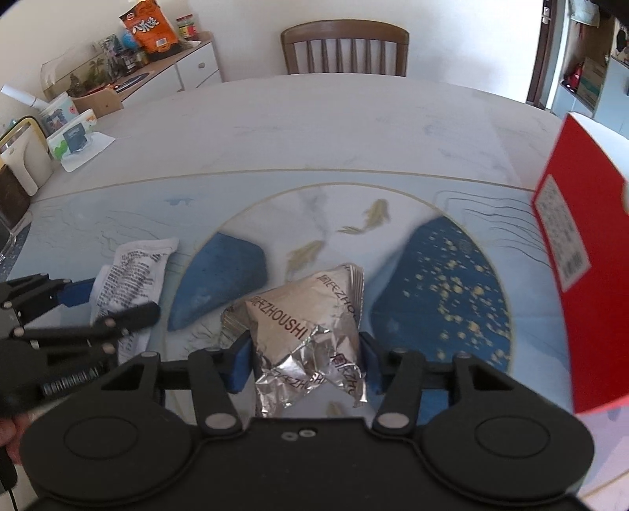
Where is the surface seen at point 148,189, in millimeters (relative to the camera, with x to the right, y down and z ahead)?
(-190, -93, 298)

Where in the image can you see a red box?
(585, 275)

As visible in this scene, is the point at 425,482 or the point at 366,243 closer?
the point at 425,482

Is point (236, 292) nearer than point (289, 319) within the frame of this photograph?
No

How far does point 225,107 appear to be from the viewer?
15.58 inches

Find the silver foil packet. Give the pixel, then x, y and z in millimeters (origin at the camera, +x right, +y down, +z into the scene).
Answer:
[310, 326], at (0, 24, 120)

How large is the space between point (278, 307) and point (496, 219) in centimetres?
21.2

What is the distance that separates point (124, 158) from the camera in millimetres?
357

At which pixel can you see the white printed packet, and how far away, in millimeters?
(131, 275), 208 millimeters

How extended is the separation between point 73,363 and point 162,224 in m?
0.184

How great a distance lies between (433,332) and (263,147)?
26.2 cm

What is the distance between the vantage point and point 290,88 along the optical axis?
41.0 cm

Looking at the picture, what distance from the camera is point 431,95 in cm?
37.0

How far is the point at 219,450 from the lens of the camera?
0.047 meters

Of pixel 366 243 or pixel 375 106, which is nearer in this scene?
pixel 366 243

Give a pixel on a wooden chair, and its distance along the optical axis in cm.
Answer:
[346,49], 86.0 cm

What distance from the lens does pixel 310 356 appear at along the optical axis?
0.374 ft

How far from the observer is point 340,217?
0.237 m

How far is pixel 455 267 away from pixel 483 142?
209 millimetres

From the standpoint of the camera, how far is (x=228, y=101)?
41.2cm

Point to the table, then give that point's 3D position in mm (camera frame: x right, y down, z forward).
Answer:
(314,130), at (6, -164, 322)

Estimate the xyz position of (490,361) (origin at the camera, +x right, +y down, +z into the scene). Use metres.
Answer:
(0.117, 0.060, 0.157)
